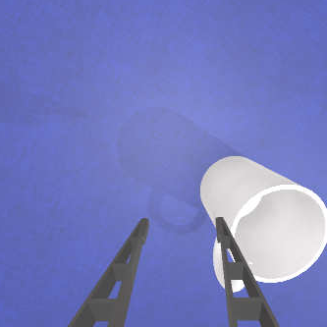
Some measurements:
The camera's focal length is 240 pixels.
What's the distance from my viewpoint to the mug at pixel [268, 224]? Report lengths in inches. It's roughly 8.9 in from the lens.
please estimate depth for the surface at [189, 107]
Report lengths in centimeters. The surface at [189, 107] sits about 24.0 cm away.
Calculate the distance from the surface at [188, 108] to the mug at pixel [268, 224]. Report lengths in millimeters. About 140 mm, straight-line.
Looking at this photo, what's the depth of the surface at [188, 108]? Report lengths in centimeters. Around 24.0 cm.
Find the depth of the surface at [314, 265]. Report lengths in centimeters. Looks like 28.8 cm.
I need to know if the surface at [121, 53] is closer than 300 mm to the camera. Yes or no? Yes.
